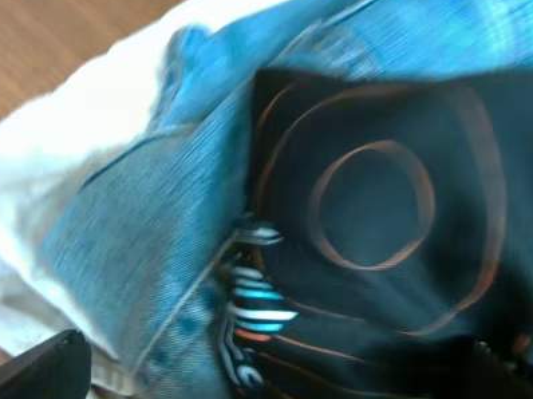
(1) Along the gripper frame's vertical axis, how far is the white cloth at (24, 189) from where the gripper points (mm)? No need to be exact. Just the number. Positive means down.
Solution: -7
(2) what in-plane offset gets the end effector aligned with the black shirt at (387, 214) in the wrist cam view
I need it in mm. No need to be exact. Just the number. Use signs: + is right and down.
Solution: [+24, -29]
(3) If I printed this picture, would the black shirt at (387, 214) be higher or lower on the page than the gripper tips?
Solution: higher
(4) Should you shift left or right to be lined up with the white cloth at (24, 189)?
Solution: left
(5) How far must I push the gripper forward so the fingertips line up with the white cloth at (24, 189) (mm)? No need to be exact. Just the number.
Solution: 73
